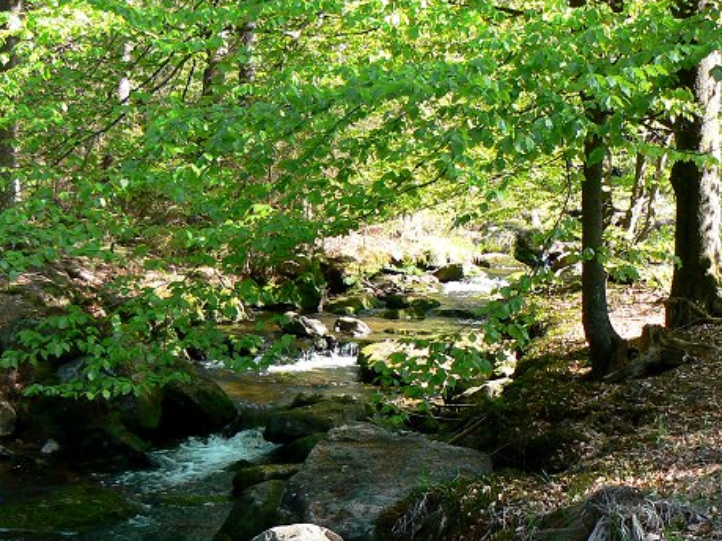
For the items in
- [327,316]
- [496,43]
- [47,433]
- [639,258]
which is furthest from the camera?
[327,316]

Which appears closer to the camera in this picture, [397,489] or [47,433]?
[397,489]

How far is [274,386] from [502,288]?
721 centimetres

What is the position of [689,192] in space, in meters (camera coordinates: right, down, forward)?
(3.67, -0.87, 10.18)

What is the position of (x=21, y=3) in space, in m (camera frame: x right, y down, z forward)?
(-5.25, -4.11, 14.64)

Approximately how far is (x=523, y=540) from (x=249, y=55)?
154 inches

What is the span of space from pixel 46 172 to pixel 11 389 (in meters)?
5.89

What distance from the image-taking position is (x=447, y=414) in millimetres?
10567

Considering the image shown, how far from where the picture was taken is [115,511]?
9.70 meters

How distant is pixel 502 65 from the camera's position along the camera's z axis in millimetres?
6372

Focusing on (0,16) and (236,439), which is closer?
(0,16)

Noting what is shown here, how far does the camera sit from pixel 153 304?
6788 millimetres

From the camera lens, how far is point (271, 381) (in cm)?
1498

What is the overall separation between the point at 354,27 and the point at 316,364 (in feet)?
29.7

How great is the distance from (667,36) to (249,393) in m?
9.49

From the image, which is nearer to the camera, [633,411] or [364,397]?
[633,411]

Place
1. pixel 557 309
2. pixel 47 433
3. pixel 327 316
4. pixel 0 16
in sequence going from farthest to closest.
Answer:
pixel 327 316, pixel 557 309, pixel 47 433, pixel 0 16

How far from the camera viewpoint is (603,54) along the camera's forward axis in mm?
6169

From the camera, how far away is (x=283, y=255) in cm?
694

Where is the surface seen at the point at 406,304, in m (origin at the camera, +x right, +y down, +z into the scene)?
(1.05, 0.78, 20.95)

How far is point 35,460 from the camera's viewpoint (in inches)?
443

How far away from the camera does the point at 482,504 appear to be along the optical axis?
6682mm

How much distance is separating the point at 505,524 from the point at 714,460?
1.70 m
